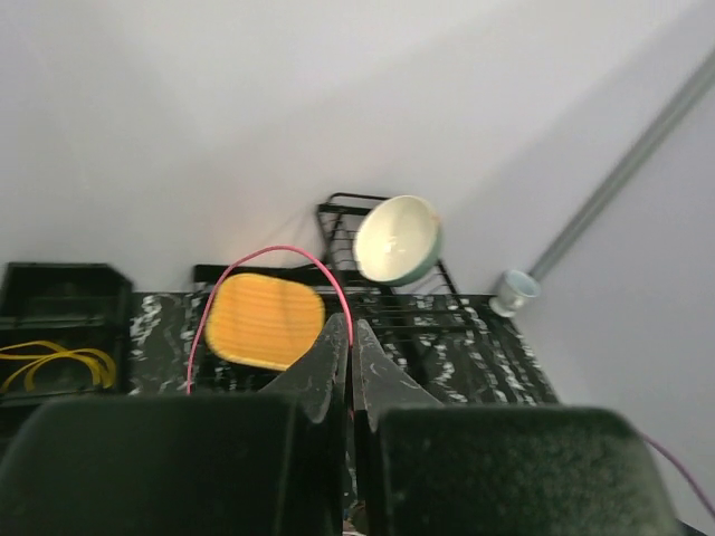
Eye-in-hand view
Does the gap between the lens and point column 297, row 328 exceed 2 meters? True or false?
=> false
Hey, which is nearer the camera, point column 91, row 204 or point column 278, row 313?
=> point column 91, row 204
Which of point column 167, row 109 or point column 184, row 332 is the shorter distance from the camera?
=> point column 167, row 109
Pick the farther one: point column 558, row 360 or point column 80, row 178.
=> point column 558, row 360
